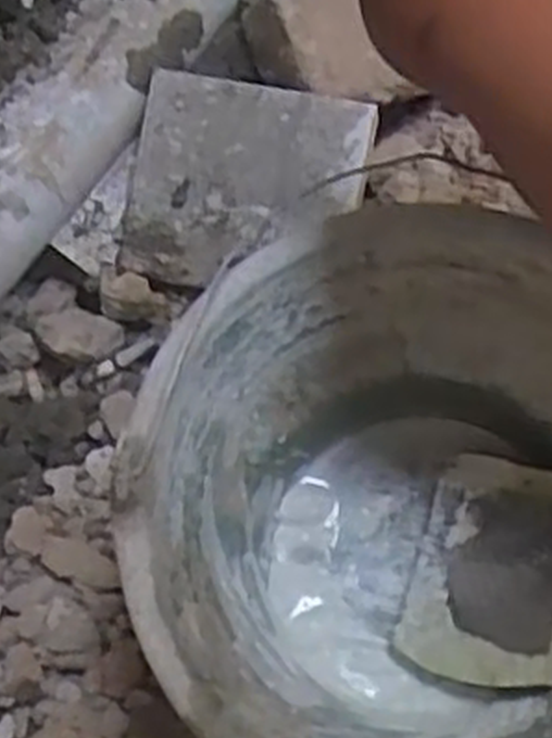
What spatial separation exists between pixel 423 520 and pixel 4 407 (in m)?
0.274

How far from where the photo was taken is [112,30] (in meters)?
0.683

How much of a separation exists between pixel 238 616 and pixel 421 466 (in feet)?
0.488

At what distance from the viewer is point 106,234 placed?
27.74 inches

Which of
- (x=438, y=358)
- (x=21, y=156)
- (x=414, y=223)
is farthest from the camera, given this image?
(x=21, y=156)

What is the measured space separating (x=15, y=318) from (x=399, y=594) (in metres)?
0.310

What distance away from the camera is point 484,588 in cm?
56.3

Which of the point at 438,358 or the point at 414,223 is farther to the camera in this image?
the point at 438,358

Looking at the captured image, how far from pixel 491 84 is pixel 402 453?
0.901ft

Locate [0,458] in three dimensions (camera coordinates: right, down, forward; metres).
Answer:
(-0.161, 0.053, 0.691)

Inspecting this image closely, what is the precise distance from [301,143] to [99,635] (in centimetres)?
29.1

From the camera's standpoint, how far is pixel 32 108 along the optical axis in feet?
2.192

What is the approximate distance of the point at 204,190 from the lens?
0.683 m

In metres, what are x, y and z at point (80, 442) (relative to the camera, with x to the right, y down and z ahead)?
(-0.113, 0.043, 0.680)

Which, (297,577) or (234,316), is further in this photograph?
(297,577)

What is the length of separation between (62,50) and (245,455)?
272 mm

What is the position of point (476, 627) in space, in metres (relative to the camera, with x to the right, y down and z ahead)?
(0.097, 0.125, 0.556)

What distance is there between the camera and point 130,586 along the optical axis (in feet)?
1.531

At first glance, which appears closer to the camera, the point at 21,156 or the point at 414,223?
the point at 414,223

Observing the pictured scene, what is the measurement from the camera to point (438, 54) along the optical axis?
1.319ft

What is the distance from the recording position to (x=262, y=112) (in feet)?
2.172

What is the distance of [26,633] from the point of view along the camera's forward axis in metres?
0.596

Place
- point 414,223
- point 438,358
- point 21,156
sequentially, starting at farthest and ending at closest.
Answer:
point 21,156 → point 438,358 → point 414,223
